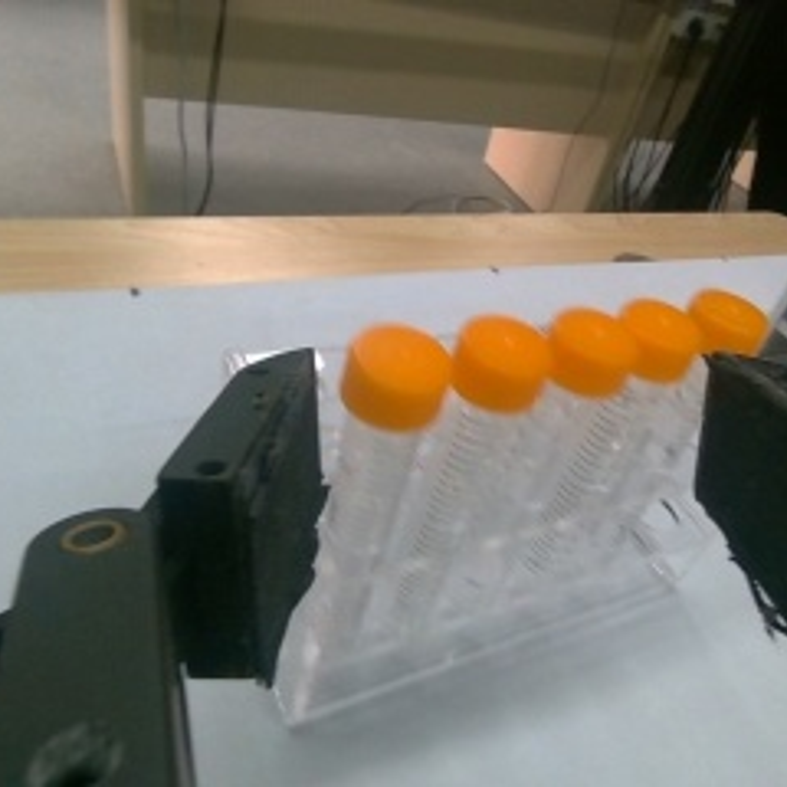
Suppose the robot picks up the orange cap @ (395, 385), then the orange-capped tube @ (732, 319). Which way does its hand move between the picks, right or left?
right
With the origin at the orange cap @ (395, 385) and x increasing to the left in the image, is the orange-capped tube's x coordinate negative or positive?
negative
